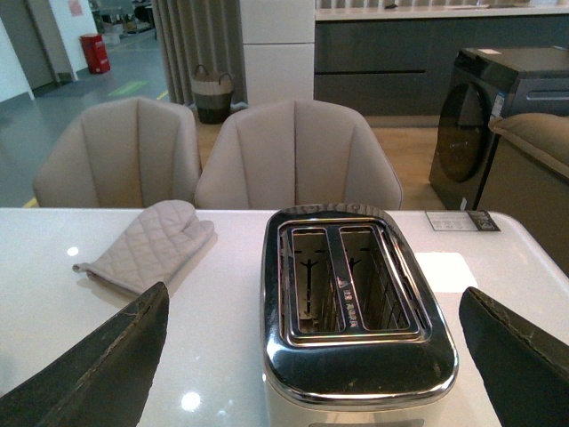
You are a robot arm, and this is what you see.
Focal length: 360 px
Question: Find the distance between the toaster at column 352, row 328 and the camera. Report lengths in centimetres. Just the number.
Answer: 28.5

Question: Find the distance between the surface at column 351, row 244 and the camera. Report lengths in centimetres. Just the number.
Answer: 40.9

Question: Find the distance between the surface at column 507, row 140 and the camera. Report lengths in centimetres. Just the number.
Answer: 155.5

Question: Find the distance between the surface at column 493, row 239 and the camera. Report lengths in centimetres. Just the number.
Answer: 68.9

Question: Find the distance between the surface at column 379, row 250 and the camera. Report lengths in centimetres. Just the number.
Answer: 38.3

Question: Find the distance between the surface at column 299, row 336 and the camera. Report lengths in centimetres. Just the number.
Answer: 27.7

